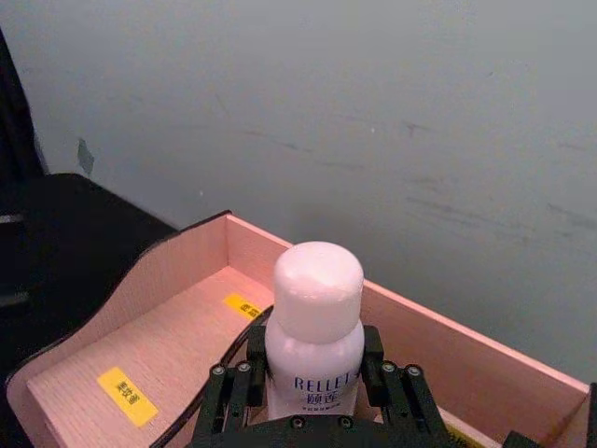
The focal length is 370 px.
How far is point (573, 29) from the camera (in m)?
0.21
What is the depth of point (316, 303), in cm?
12.4
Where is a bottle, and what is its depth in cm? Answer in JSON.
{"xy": [313, 331], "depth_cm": 13.0}
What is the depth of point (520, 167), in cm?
25.2
